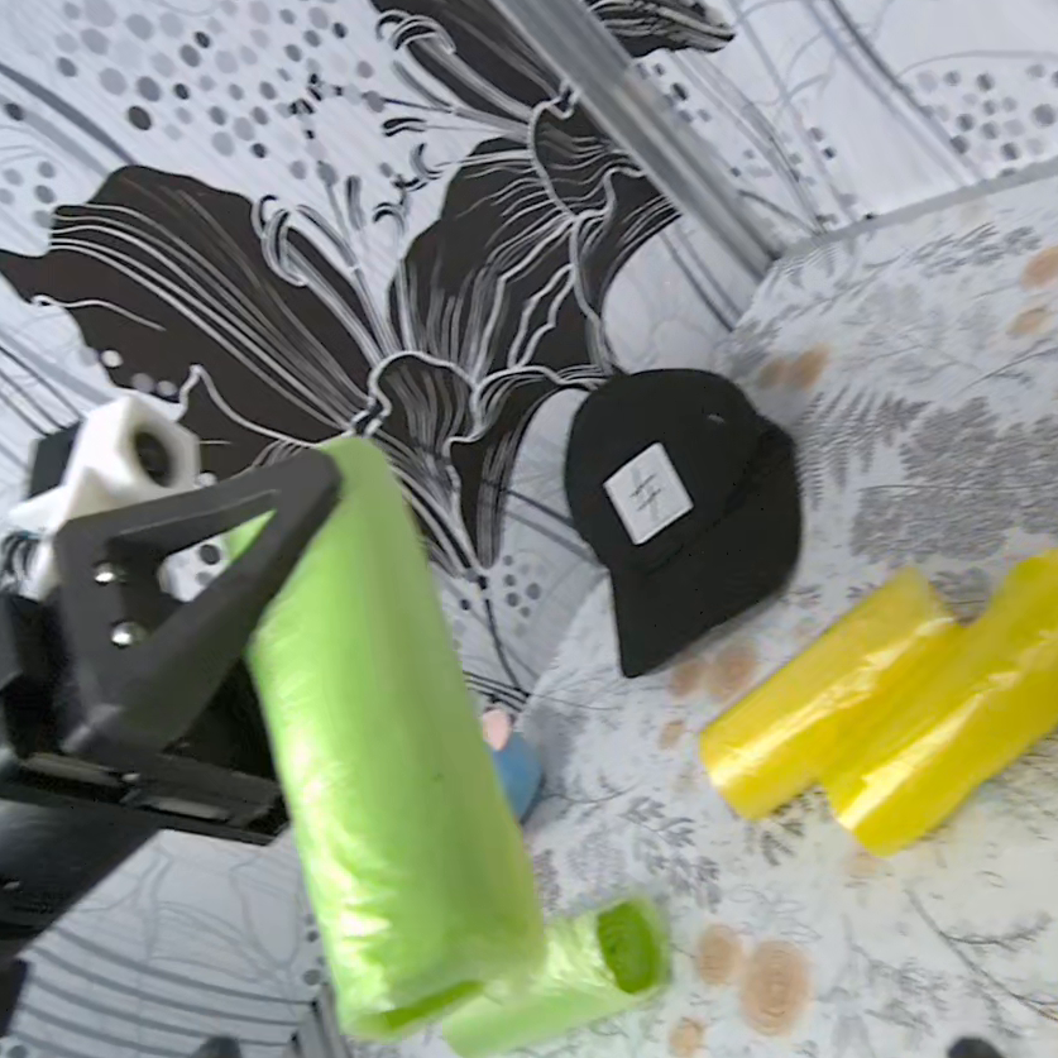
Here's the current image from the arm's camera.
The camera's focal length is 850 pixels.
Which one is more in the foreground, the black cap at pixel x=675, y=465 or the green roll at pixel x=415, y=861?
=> the green roll
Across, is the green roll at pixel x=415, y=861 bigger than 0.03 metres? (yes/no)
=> yes
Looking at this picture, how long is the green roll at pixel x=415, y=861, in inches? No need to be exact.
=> ~5 inches
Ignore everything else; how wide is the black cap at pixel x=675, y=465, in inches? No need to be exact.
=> ~6 inches
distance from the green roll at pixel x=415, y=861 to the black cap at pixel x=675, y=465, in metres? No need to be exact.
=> ~0.42 metres
